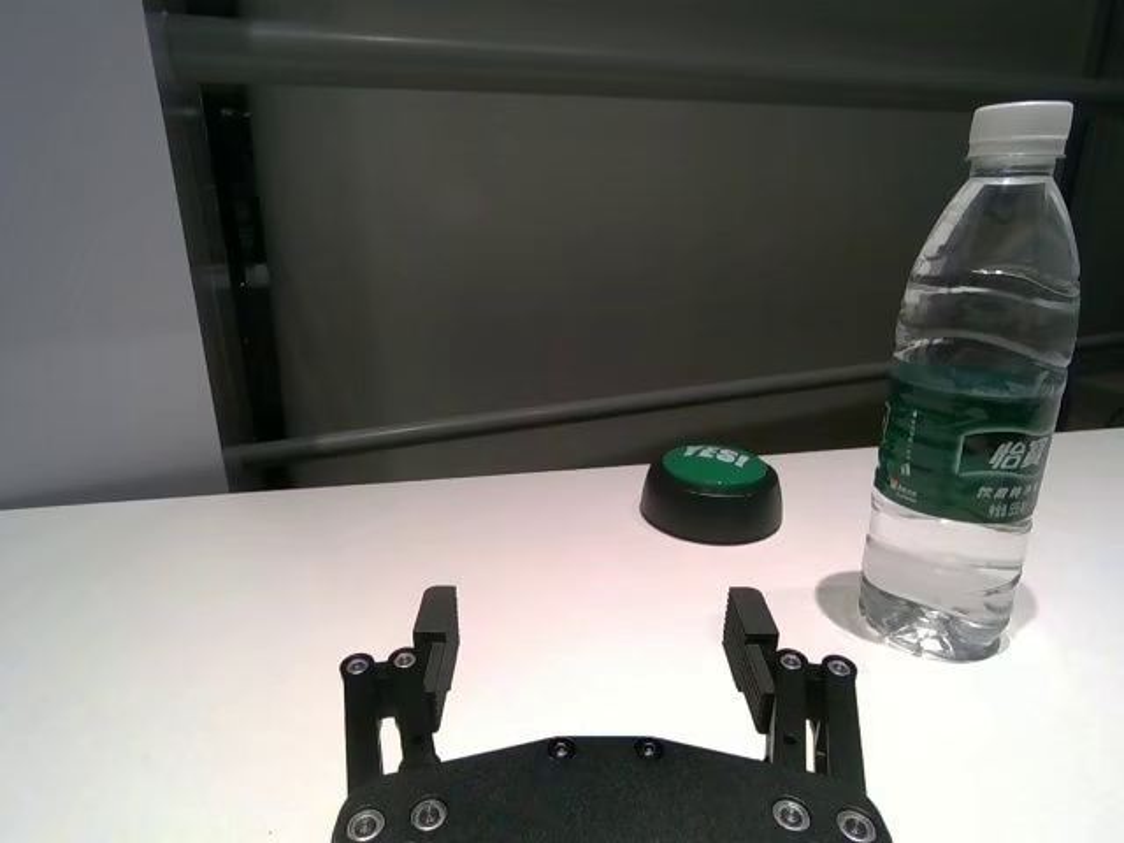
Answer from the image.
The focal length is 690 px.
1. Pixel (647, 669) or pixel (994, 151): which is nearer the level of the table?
pixel (647, 669)
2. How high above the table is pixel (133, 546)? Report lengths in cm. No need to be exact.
0 centimeters
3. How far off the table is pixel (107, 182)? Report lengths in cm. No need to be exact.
20 centimeters
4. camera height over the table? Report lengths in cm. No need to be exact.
19 centimeters
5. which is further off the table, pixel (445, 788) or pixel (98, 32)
pixel (98, 32)
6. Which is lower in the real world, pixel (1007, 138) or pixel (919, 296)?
pixel (919, 296)
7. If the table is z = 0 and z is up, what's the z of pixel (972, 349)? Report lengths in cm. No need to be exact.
14 centimeters
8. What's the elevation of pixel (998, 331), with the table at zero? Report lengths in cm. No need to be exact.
14 centimeters
